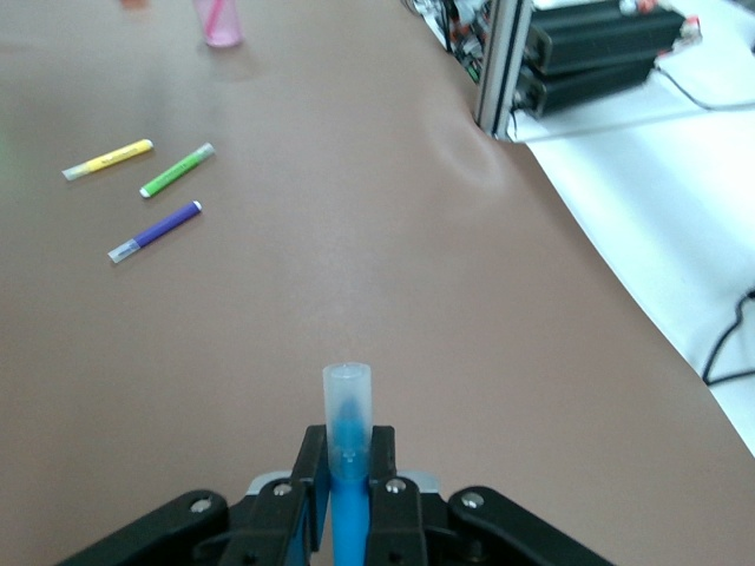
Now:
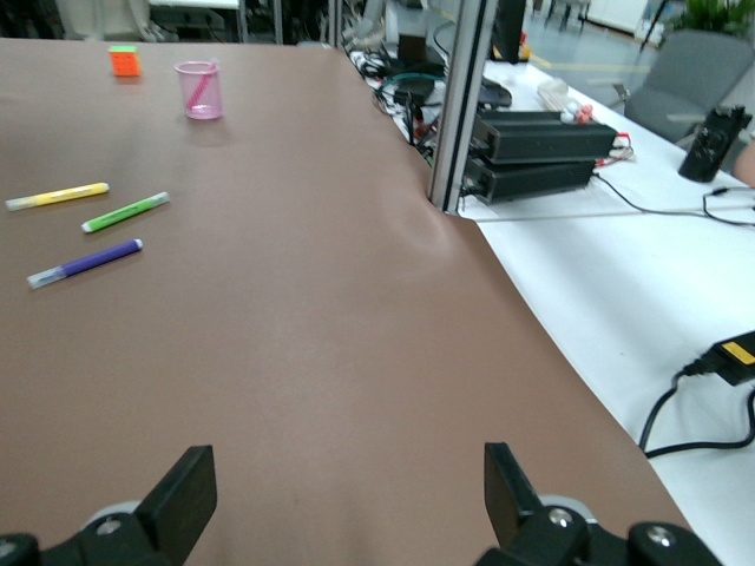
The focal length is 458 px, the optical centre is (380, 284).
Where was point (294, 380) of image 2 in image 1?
[371, 335]
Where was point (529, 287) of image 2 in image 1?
[587, 214]
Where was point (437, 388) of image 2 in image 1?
[505, 333]
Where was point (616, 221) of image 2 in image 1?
[678, 124]
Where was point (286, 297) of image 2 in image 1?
[349, 250]
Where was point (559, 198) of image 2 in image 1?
[615, 102]
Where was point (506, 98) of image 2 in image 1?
out of view
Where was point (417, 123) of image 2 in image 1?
[453, 23]
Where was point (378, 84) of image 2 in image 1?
out of view
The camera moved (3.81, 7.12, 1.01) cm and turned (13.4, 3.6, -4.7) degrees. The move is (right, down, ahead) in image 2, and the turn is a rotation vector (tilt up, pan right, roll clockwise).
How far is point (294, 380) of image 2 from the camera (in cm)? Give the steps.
Same point in image 1: (371, 335)
Lens distortion: small
Without the rotation = (371, 335) rotated by (-13.4, -3.6, 4.7) degrees = (332, 447)
Parallax in y = 447 - 380 = 67 px
Pixels from centre = 447 - 284 = 163 px
Depth = (focal length * move down - pixels from centre * move ahead) / parallax = (458 * 7.12 - 163 * 1.01) / 67 = (3260.96 - 164.63) / 67 = 3096.33 / 67 = 46.2 cm
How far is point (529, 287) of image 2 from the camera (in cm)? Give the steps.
Same point in image 1: (587, 214)
Lens distortion: small
Without the rotation = (587, 214) rotated by (-13.4, -3.6, 4.7) degrees = (553, 338)
Parallax in y = 338 - 287 = 51 px
Pixels from centre = 338 - 284 = 54 px
Depth = (focal length * move down - pixels from centre * move ahead) / parallax = (458 * 7.12 - 54 * 1.01) / 51 = (3260.96 - 54.54) / 51 = 3206.42 / 51 = 62.9 cm
